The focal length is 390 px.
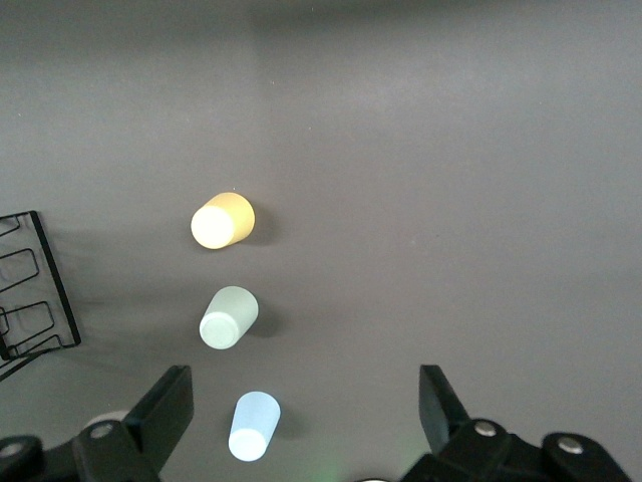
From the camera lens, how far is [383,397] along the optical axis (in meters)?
0.649

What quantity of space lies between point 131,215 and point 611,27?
0.722m

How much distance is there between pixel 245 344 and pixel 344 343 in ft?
0.532

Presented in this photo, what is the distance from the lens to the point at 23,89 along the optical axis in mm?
552

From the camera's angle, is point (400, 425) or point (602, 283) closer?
point (602, 283)

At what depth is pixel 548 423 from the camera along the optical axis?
0.651 metres

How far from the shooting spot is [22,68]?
54.5 cm

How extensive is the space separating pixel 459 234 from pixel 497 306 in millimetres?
134

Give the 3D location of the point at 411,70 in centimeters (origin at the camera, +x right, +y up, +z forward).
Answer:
(12.1, 23.6, 53.1)

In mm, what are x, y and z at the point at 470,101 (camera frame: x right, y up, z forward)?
(205, 196, 538)

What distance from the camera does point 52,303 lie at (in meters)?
0.626

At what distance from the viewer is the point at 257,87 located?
21.33 inches

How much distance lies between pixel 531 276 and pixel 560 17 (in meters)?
0.361

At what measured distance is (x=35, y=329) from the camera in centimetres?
63.6

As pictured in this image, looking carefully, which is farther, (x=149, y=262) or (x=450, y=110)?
(x=149, y=262)

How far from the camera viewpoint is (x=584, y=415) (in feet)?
2.118

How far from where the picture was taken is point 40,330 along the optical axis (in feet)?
2.085

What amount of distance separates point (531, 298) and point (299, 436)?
0.448 metres

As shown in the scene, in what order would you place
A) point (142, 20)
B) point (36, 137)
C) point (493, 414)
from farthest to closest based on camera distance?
1. point (493, 414)
2. point (36, 137)
3. point (142, 20)

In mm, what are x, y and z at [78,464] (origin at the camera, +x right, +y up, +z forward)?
(-60, -54, 95)

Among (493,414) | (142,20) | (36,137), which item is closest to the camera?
(142,20)

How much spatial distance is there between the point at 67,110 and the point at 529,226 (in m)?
0.698

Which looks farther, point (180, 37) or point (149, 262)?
point (149, 262)
